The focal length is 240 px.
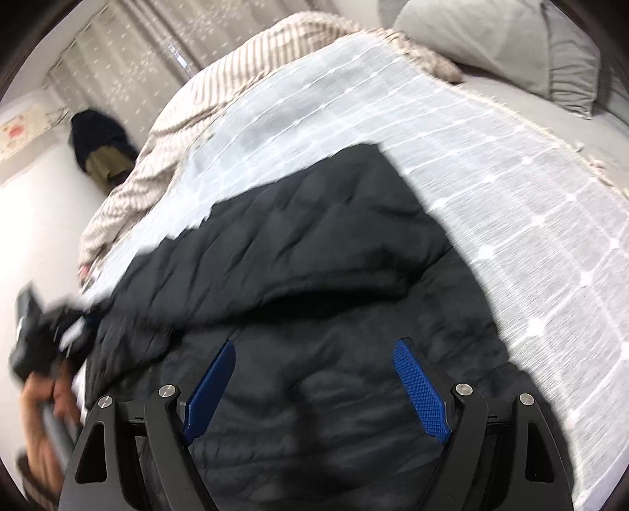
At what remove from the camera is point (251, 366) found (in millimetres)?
155

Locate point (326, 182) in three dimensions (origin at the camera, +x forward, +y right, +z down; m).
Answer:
(0.217, 0.009, -0.084)

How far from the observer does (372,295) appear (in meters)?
0.151

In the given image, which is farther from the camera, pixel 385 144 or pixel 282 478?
pixel 385 144

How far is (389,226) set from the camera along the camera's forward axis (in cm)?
16.5

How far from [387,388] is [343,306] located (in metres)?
0.059

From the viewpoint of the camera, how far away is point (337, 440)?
0.114 meters

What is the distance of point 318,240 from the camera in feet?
0.618

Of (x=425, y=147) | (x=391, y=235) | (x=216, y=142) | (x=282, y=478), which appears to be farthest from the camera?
(x=216, y=142)

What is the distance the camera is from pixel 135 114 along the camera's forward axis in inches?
54.36

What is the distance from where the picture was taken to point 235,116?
0.490m

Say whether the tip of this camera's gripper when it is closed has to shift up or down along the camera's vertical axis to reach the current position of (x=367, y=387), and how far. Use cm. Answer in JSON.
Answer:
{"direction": "down", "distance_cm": 2.9}

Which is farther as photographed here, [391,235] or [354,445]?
[391,235]

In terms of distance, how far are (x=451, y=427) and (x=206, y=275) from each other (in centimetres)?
25.4

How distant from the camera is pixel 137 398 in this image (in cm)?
18.5

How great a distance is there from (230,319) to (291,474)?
129 mm

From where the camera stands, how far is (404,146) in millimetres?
274

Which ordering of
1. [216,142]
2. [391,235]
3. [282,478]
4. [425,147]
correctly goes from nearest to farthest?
[282,478] < [391,235] < [425,147] < [216,142]

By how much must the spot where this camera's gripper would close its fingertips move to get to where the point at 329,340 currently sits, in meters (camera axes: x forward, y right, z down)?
(0.013, 0.007, 0.005)

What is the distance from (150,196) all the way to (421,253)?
0.863 meters

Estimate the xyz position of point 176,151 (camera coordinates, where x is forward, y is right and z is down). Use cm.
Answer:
(58.1, -42.3, -36.6)

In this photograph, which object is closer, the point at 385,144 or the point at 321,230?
the point at 321,230

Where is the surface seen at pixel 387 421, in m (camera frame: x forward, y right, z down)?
(0.111, 0.039, 0.081)

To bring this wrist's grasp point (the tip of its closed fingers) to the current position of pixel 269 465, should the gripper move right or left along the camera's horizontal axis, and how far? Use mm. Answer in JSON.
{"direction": "left", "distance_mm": 30}

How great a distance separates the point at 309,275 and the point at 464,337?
112 mm

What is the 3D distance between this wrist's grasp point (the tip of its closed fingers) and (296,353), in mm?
26

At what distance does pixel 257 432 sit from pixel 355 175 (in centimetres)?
22.2
